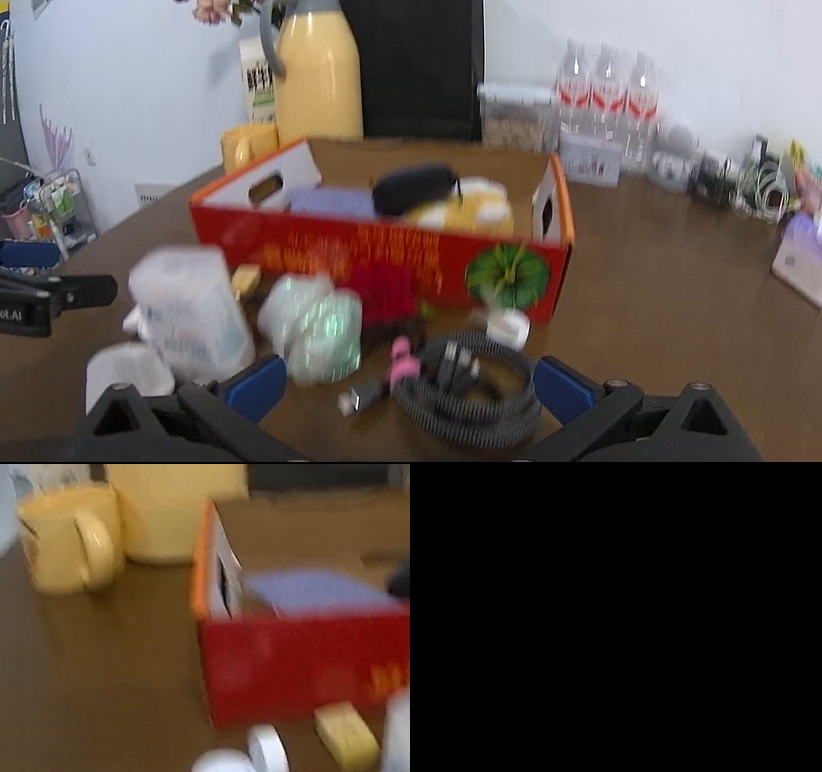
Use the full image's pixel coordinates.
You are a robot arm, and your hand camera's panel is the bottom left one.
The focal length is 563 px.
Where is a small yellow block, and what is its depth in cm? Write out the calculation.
Pixel: (347, 736)
Endpoints: (327, 749), (366, 724)
Span in the image = √((366 - 327)² + (749 - 724)²) = 46 px
Physical span ≈ 2.5 cm
Distance from the camera = focal length · physical span / span in the image = 563 · 2.5 / 46 = 30.6 cm
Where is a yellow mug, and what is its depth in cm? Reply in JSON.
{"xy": [70, 548], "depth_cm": 46.7}
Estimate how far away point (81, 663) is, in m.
0.384
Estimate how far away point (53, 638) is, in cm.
41.9
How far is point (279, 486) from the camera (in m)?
0.641
